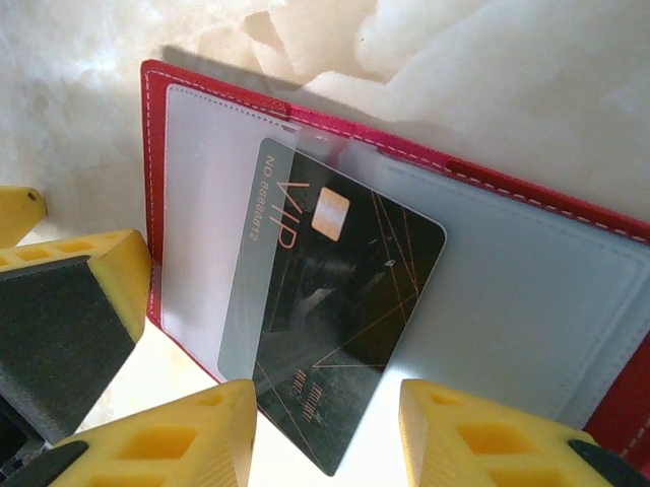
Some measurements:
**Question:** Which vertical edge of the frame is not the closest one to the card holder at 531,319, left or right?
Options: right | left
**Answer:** left

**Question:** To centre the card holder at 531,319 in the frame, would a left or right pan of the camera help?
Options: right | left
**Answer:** right

